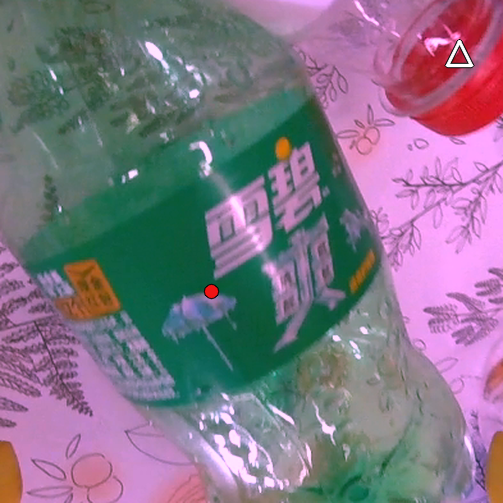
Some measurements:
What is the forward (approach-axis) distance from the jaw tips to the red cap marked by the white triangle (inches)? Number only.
1.4
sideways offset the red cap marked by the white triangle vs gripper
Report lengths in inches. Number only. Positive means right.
1.6
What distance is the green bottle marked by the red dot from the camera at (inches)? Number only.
2.8
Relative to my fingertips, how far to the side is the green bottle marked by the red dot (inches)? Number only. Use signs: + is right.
-0.2
